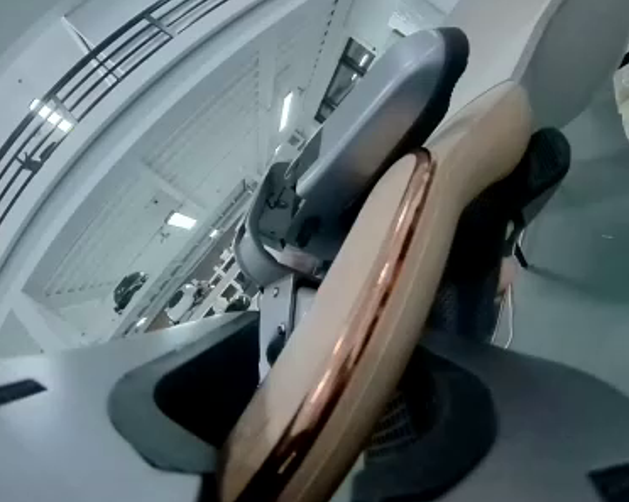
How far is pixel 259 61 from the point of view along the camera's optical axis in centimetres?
233.6

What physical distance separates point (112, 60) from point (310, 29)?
2.585 m

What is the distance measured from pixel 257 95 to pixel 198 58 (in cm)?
168.4

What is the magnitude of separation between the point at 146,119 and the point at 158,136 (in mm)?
207

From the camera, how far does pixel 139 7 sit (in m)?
1.490

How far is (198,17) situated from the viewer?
166.3 cm

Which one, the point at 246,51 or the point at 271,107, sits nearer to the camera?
the point at 246,51

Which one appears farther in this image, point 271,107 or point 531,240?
point 271,107

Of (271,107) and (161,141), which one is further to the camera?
(271,107)

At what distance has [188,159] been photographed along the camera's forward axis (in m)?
2.771

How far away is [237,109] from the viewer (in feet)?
9.380

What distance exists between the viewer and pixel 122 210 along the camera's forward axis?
7.578 feet

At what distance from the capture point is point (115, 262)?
293.3 cm

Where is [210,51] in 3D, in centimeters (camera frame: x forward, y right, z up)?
(152.9, -83.3, 154.0)

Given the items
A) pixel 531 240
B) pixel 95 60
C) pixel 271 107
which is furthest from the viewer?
pixel 271 107

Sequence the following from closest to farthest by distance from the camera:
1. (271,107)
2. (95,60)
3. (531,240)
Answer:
(531,240)
(95,60)
(271,107)

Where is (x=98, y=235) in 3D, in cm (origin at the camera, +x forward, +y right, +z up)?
(221.0, -224.8, 5.6)

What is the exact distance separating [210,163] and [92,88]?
1977mm

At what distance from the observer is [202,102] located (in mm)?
2101

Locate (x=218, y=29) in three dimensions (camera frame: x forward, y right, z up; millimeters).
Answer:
(1509, -792, 1773)

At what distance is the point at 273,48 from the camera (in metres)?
2.128

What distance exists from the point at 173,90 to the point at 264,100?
1966mm

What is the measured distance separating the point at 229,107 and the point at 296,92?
47.75 inches
